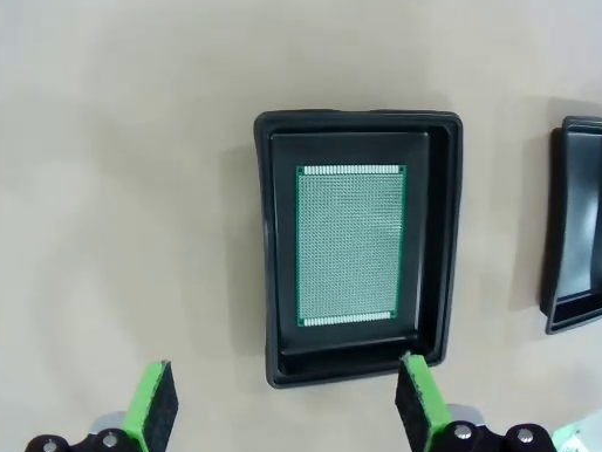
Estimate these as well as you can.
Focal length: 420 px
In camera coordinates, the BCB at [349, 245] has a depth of 31 centimeters.
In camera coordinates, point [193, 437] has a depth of 33 centimeters.
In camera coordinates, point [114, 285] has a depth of 28 centimeters.
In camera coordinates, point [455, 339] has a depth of 35 centimeters.
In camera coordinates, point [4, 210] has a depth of 25 centimeters.
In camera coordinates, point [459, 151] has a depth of 27 centimeters.
